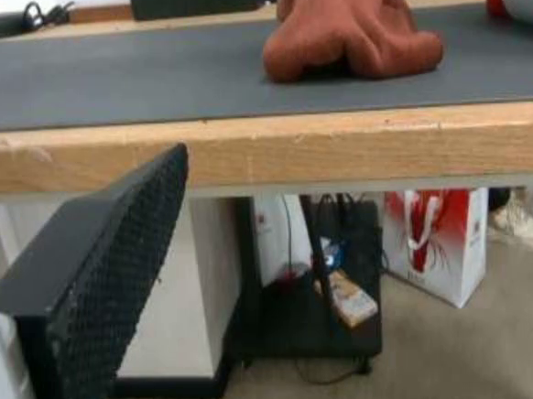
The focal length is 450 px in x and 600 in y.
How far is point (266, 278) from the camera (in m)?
1.415
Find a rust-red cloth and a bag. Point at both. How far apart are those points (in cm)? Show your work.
Rust-red cloth: pixel (340, 15), depth ≈ 31.9 cm
Bag: pixel (435, 228), depth ≈ 137.7 cm
Difference across the image ≈ 41.8 cm
Depth difference = 137.7 − 31.9 = 105.8 cm
Straight-line distance = √(difference across the image² + depth difference²) = √(41.8² + 105.8²) = 113.8 cm
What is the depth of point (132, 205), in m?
0.092
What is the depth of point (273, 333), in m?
1.256
